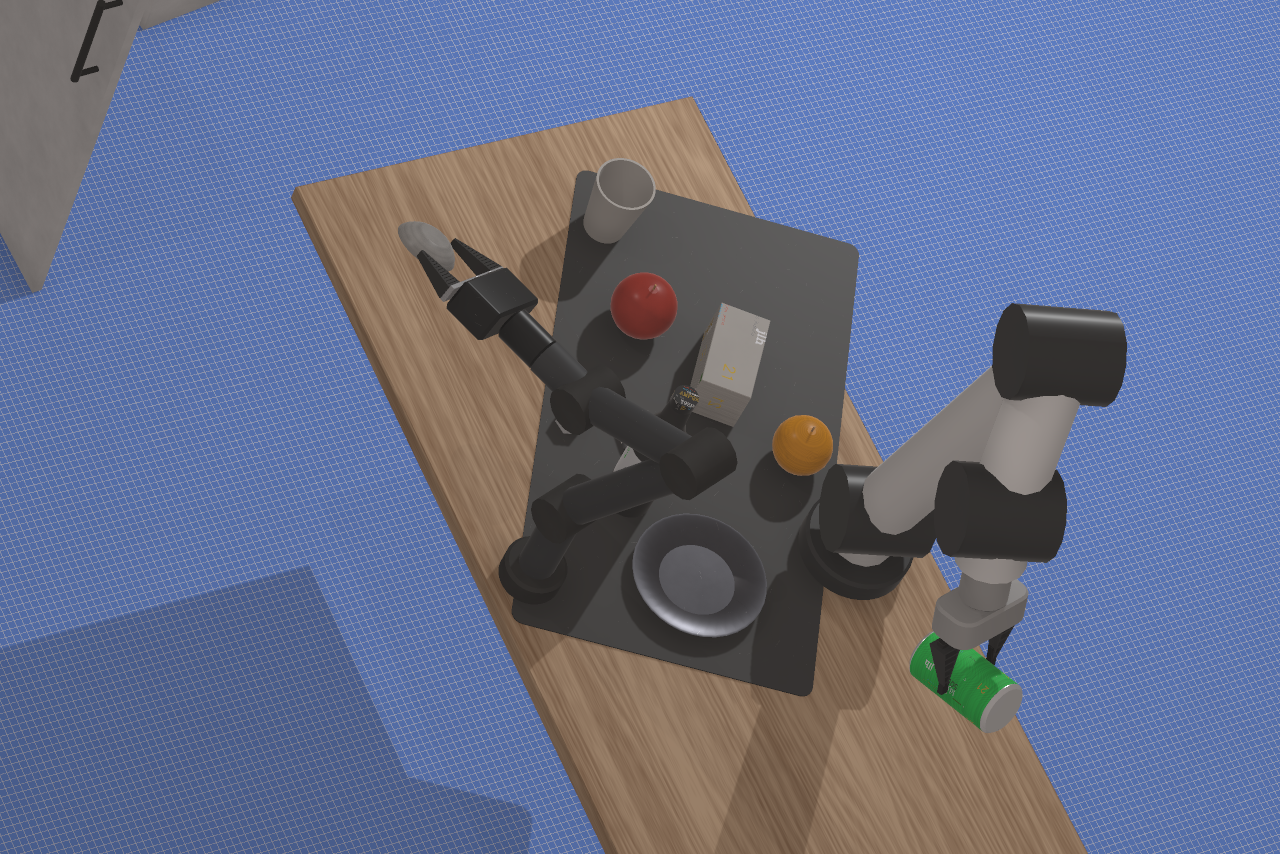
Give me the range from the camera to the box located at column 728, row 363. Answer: 5.75 m
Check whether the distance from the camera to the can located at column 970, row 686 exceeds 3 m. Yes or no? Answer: yes
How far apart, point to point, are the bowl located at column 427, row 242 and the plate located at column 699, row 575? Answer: 0.56 m
